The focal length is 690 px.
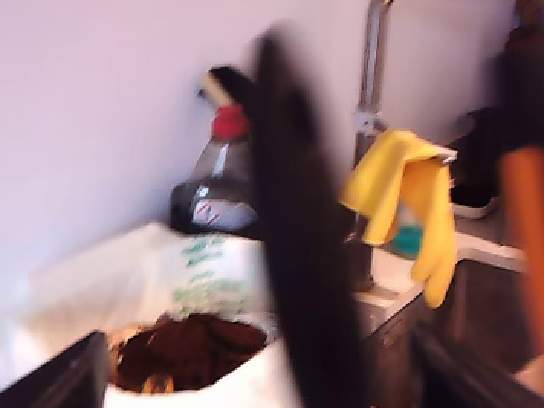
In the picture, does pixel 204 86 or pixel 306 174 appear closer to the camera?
pixel 306 174

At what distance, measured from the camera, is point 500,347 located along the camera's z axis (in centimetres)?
107.6

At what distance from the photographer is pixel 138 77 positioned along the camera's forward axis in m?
0.62

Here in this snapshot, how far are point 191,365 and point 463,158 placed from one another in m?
0.85

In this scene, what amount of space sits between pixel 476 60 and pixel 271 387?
1.06m

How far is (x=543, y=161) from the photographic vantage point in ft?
0.70

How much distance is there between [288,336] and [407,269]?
2.910ft

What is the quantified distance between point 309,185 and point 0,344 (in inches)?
13.96

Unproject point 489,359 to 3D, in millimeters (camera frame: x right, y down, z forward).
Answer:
(337, 242, 1092)

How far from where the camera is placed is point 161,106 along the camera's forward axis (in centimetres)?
65.6

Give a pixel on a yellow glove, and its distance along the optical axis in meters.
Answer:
[407,197], 0.765 meters

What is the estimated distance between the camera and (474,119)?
1.25 meters

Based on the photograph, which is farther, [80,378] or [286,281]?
[286,281]

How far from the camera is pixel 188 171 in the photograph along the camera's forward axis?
706 mm

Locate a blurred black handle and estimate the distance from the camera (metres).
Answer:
(307, 329), 0.138 metres

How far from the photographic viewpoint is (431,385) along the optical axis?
0.12 meters

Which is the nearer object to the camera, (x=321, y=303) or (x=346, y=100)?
(x=321, y=303)

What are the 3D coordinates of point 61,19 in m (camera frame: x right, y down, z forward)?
(-0.167, -0.148, 0.544)

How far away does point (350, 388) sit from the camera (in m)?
0.14
